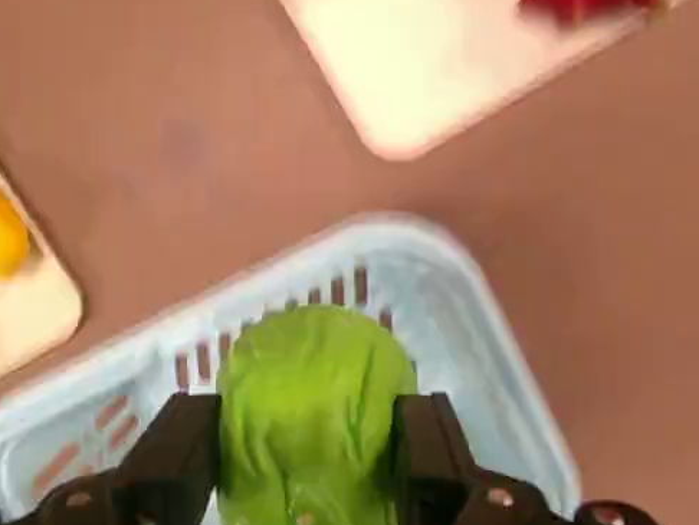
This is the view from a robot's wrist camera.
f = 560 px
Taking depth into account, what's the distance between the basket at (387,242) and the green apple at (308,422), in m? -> approx. 0.164 m
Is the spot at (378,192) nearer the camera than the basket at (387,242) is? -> no
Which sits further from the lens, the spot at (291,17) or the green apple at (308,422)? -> the spot at (291,17)
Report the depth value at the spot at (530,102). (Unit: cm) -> approx. 43.9 cm
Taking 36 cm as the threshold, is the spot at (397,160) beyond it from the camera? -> yes
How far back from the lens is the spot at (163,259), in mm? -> approx. 466 mm
